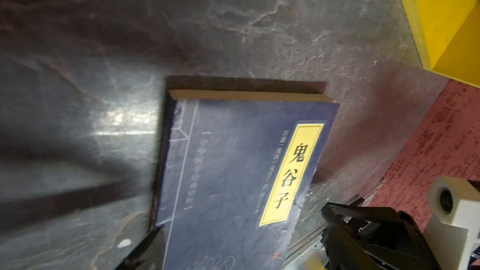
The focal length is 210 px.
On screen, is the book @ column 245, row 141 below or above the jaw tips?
Above.

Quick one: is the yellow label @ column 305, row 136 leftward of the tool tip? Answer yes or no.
No.

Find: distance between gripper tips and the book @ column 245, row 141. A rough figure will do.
5 centimeters.

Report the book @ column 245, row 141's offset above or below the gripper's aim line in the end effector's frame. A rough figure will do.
Up: 2 centimeters.

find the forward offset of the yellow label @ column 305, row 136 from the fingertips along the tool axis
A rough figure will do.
7 centimeters.

